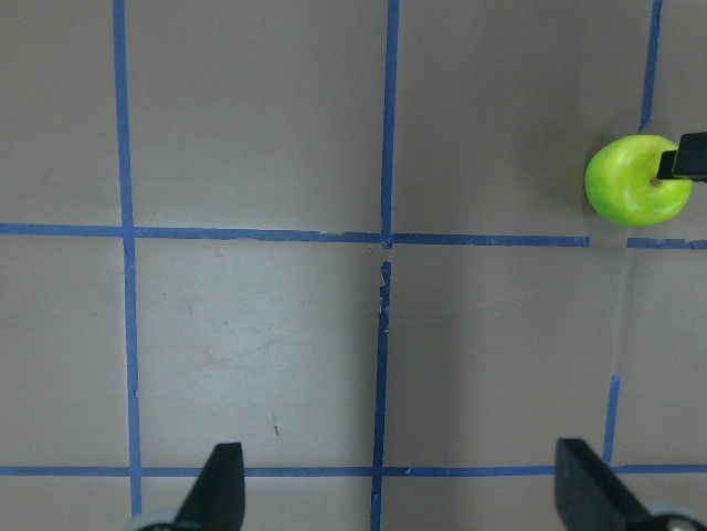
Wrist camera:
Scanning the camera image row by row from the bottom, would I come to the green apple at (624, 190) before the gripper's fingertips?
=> No.
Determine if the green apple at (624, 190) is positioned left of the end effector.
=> No.
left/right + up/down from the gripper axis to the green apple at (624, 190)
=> It's 21.1 centimeters right and 9.1 centimeters up in the gripper's frame.
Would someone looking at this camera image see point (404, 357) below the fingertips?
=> No.
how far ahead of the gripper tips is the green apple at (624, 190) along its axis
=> Something like 28.5 centimeters.
